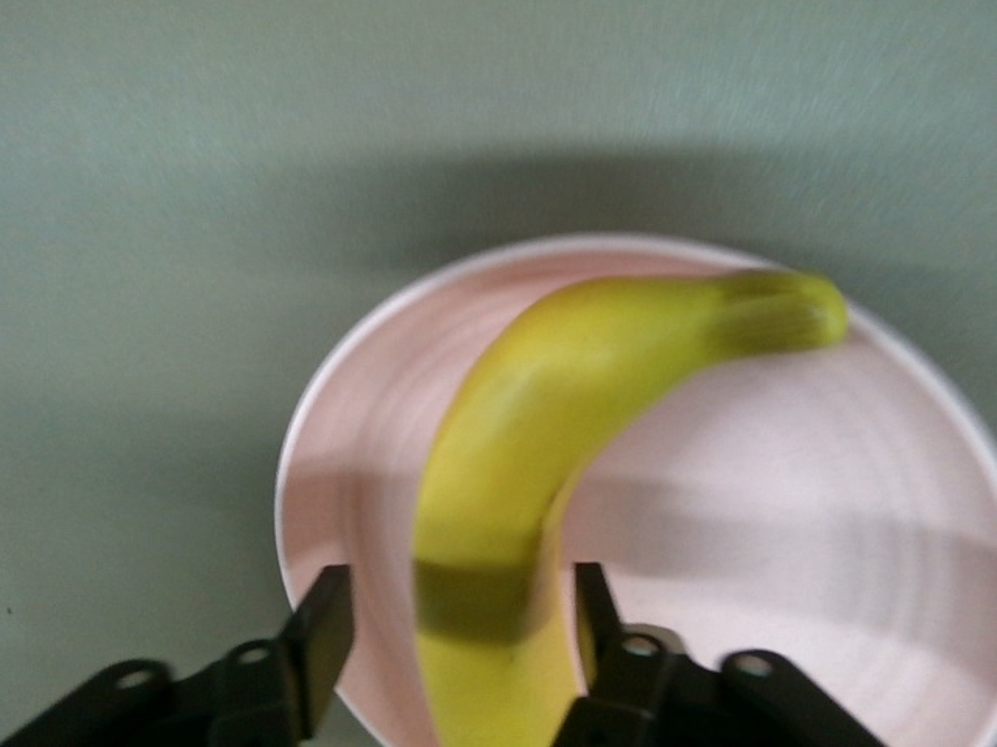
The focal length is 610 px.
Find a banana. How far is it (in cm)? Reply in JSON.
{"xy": [586, 358], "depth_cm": 12.8}
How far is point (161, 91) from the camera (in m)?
0.183
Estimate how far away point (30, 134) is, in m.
0.201
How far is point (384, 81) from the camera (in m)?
0.163
